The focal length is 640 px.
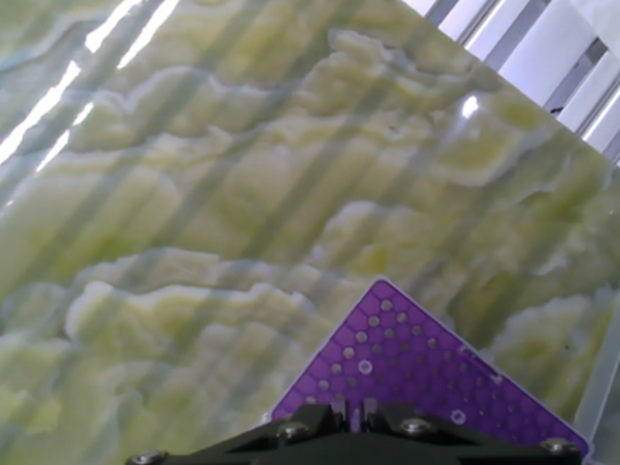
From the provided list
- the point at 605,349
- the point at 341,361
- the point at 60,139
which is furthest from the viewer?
the point at 60,139

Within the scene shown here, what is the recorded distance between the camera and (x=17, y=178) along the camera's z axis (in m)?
0.34

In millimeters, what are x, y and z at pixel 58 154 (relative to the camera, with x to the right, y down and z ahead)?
(-128, -40, 342)

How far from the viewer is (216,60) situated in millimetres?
342

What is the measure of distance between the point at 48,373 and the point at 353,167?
185 millimetres

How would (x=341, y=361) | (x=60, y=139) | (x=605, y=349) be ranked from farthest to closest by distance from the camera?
1. (x=60, y=139)
2. (x=605, y=349)
3. (x=341, y=361)

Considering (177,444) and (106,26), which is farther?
(106,26)

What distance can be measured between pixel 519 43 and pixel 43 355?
11.57 inches

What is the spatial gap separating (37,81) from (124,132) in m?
0.05

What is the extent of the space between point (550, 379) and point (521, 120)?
0.444 ft

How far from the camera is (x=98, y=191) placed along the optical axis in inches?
13.34

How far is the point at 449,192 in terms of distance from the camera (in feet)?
1.08

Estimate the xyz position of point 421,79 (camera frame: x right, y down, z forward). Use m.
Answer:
(0.059, -0.081, 0.335)

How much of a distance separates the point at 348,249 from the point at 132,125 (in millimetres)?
129

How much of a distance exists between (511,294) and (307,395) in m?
0.12

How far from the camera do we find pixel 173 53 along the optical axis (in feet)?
1.13

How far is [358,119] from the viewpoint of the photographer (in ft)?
1.10

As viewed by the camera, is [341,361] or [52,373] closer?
[341,361]

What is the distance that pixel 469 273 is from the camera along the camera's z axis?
32.5 cm

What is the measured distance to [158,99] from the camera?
1.120 ft

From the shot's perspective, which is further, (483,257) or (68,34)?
(68,34)

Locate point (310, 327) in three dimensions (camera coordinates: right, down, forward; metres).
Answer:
(0.000, 0.048, 0.327)

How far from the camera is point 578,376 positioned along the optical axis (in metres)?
0.32
